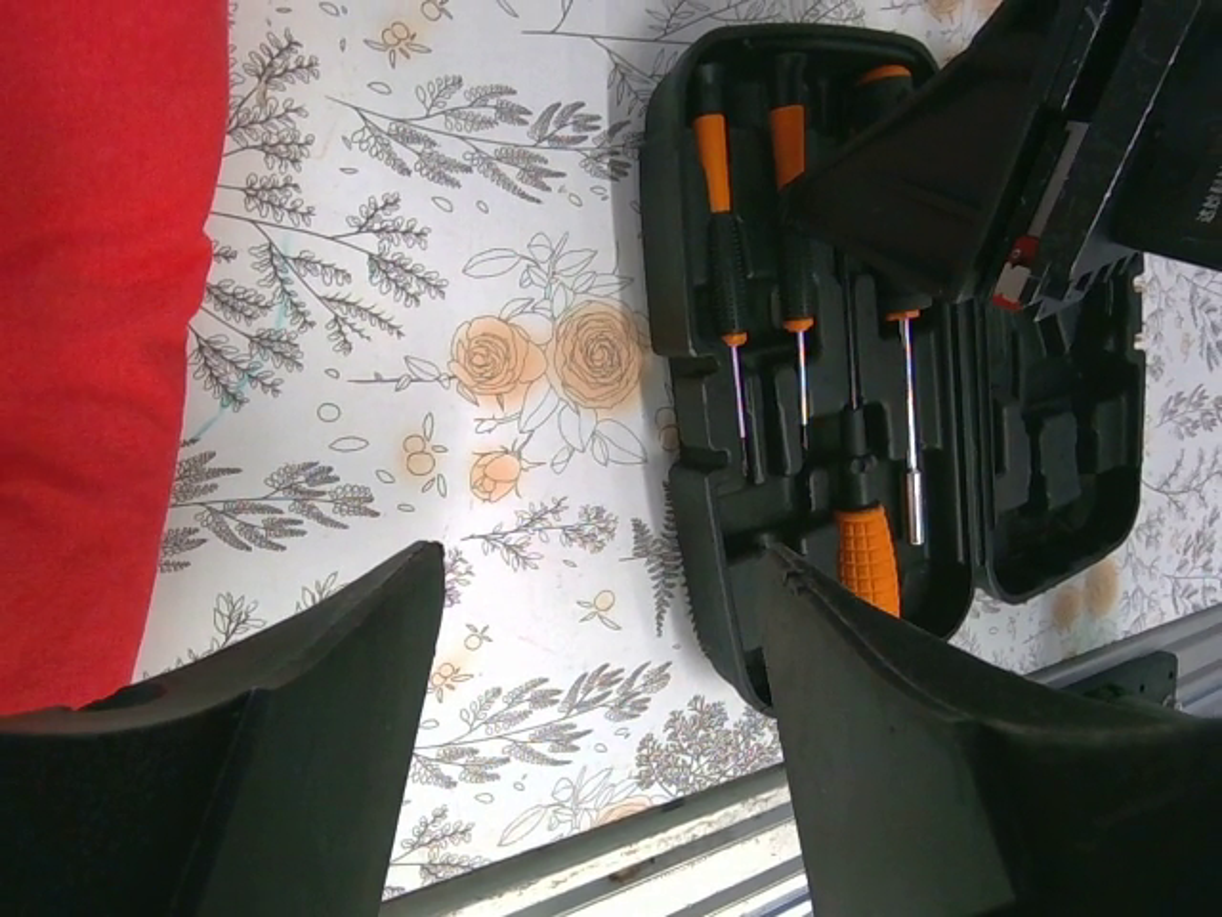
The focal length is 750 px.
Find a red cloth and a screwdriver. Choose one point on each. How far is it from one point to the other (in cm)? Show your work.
Red cloth: pixel (111, 85), depth ≈ 16.5 cm
Screwdriver: pixel (728, 277), depth ≈ 25.9 cm
Difference in the image plane ≈ 15.4 cm
Depth difference = 25.9 - 16.5 = 9.4 cm
Straight-line distance = √(difference in the image plane² + depth difference²) = √(15.4² + 9.4²) = 18.0 cm
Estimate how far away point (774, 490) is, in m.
0.30
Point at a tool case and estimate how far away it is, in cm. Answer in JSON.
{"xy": [1028, 405], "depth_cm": 38.6}
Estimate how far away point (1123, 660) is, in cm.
48.7
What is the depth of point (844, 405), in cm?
29.8
